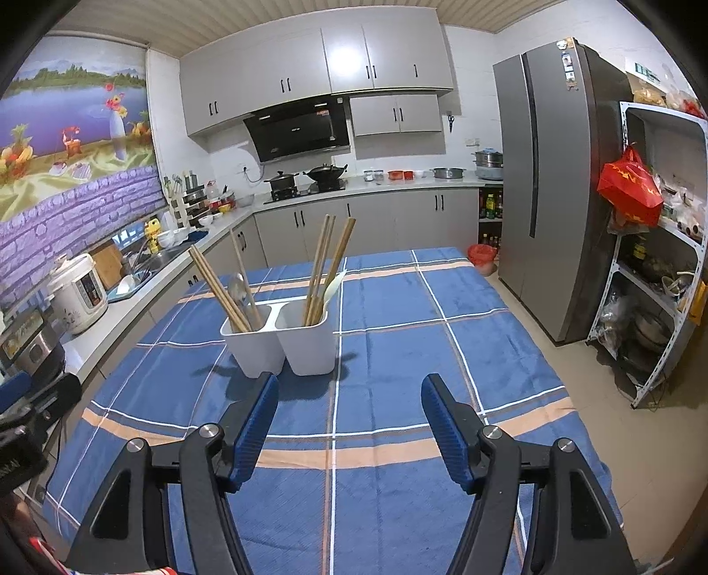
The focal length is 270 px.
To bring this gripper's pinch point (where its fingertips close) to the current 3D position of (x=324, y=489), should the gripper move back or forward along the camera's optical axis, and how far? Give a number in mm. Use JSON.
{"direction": "forward", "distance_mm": 110}

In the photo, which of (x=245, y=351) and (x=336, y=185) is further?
(x=336, y=185)

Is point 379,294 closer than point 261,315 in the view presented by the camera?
No

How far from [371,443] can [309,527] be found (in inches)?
4.80

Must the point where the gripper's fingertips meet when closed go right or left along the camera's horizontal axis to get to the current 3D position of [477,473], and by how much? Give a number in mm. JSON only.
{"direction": "right", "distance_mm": 36}

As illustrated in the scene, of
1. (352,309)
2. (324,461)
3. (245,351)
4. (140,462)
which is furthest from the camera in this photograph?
(352,309)

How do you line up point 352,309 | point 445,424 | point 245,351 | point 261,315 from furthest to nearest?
1. point 352,309
2. point 261,315
3. point 245,351
4. point 445,424

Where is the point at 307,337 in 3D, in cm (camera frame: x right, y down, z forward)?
(-5.4, 4.0, 34.6)

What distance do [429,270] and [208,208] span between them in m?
2.149

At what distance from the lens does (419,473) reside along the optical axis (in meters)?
0.240

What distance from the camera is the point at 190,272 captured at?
1216 mm

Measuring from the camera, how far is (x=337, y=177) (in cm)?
223.0

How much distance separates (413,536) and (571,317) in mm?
1603

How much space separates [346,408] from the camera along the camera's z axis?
1.091 ft

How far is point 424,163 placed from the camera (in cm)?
239.9

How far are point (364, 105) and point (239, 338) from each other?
7.756ft

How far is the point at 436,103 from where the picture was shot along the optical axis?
1848 mm

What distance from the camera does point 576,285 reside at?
1.082m

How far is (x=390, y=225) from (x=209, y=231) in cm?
143.2

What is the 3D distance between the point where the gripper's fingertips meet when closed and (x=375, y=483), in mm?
186

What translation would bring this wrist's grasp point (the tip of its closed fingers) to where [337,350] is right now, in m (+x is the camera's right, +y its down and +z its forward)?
(-0.020, 0.034, 0.303)

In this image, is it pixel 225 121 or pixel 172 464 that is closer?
pixel 172 464

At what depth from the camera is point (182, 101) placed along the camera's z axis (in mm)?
1642

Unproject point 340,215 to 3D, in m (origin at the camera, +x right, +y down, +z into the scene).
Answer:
(-0.078, -0.757, 2.177)

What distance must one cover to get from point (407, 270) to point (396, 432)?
1.387 ft

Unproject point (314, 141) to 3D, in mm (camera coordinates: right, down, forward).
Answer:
(-321, -1529, 2176)

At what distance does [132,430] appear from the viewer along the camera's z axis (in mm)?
304
